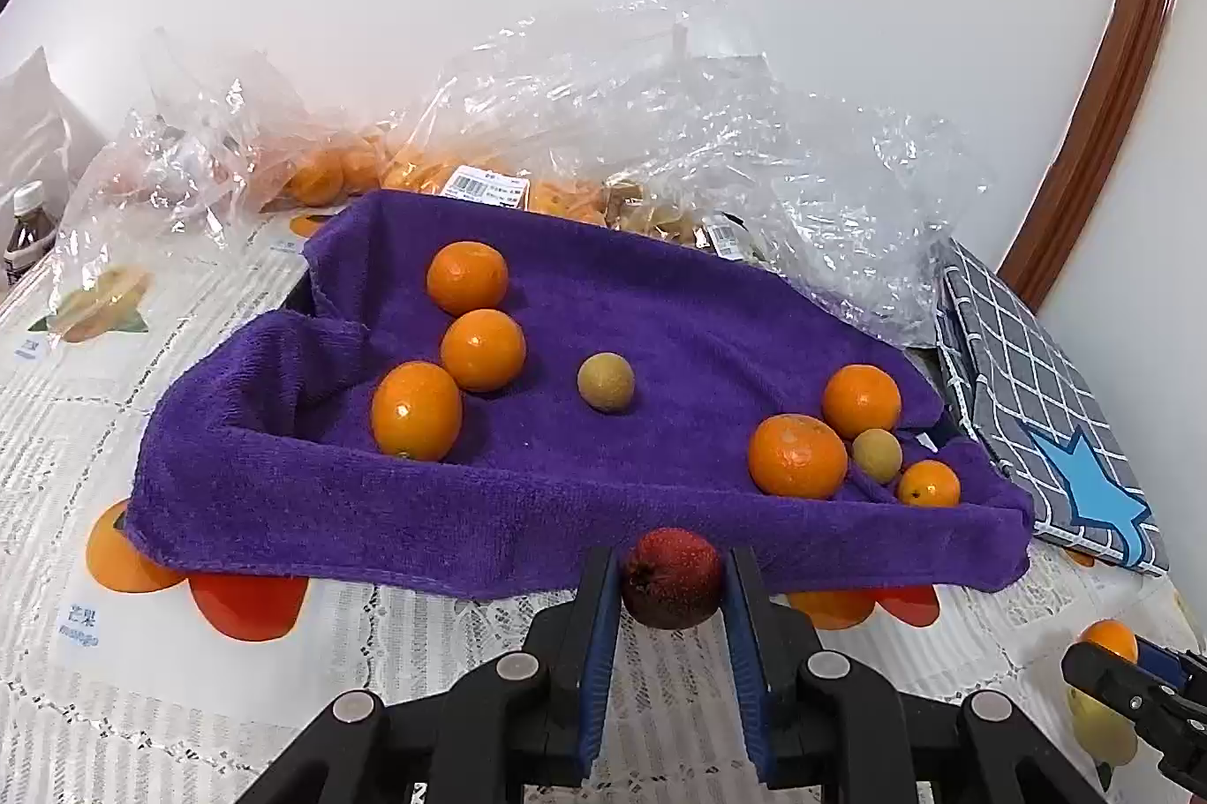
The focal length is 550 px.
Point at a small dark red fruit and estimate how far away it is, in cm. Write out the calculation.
Location: (672, 578)
Edge pixels: (672, 529), (672, 630)
Apparent size = 630 - 529 = 101 px
Physical size ≈ 2.3 cm
Depth = focal length * physical size / apparent size = 550 * 2.3 / 101 = 12.5 cm
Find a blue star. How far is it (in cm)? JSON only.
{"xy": [1097, 489], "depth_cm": 33.2}
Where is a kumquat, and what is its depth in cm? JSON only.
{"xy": [1109, 640], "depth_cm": 15.4}
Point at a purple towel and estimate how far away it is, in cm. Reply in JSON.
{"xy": [591, 510], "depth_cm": 14.8}
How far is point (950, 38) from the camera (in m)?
0.412
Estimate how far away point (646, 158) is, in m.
0.377
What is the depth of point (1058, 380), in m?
0.424
